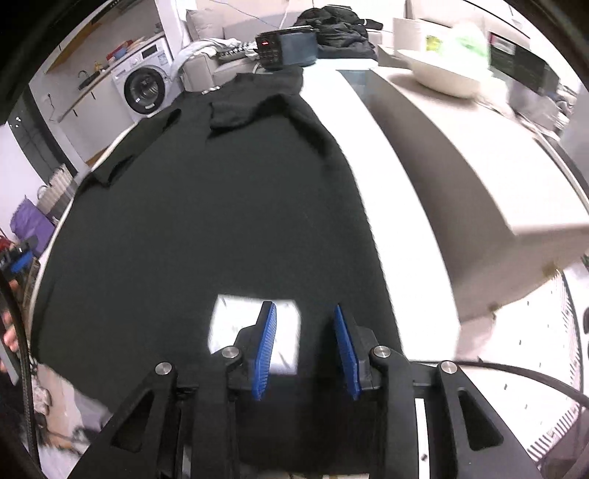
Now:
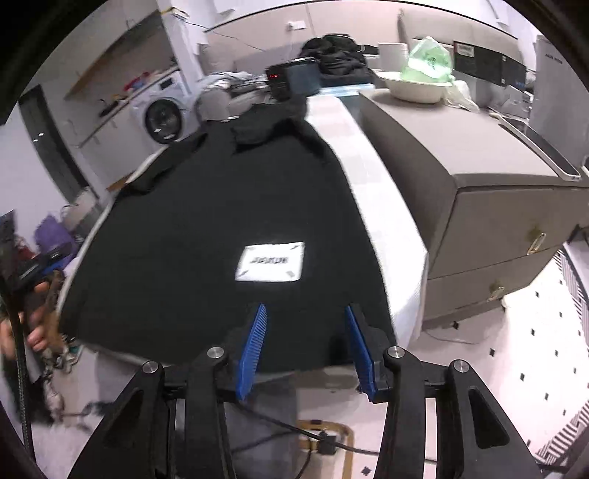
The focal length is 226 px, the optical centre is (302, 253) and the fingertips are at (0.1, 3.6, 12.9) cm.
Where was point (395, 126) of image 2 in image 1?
[419, 116]
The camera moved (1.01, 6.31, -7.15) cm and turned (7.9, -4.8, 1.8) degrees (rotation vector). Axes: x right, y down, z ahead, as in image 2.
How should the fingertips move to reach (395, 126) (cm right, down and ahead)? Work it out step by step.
Match in image 1: (419, 116)
Lens distortion: too large to triangulate
Depth ≈ 25.0 cm
Right of the camera ≈ 12.5 cm
Down from the camera ≈ -17.0 cm
From the fingertips = (right, down, depth) - fingertips = (12.5, -17.0, 25.0) - (0.1, 3.6, 12.9) = (12.4, -20.6, 12.1) cm
Is that point where the fingertips would close? no
